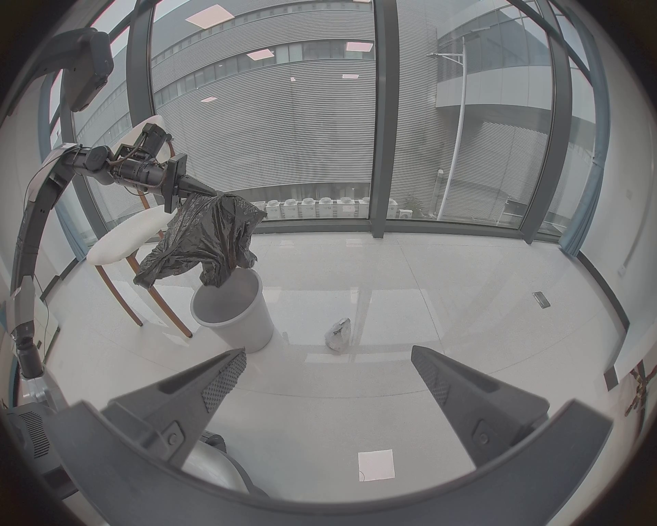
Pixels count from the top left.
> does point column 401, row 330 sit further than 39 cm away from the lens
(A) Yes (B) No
A
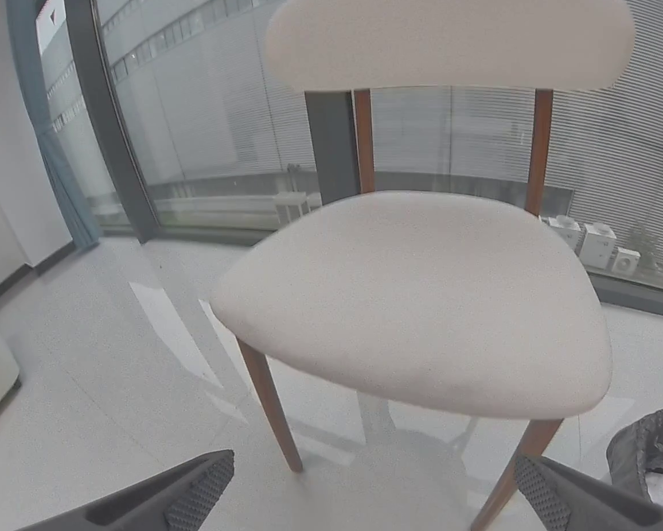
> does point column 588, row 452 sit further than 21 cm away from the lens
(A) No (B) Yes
B
